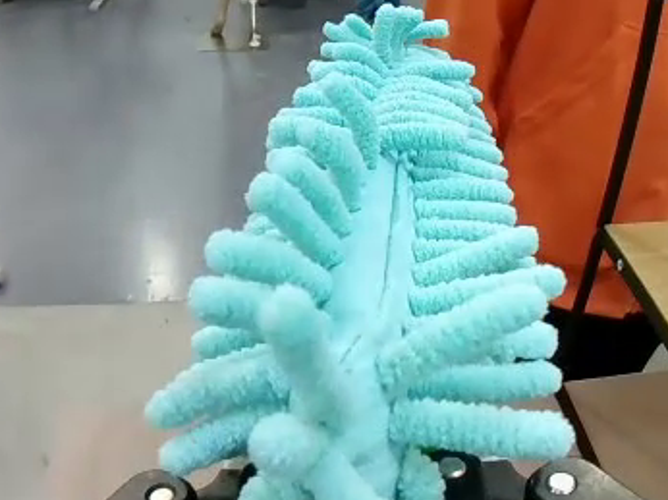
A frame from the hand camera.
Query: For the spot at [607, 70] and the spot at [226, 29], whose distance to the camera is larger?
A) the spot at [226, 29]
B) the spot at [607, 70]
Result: A
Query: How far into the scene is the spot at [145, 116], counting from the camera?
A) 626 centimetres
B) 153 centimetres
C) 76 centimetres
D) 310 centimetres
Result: D
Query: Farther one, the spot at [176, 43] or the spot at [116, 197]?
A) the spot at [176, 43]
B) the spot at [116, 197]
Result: A
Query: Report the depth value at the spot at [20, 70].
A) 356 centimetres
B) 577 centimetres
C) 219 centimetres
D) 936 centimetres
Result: A
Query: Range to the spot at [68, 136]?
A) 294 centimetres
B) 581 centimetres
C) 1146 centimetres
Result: A
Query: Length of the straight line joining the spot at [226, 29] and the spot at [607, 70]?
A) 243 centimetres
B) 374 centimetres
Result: B
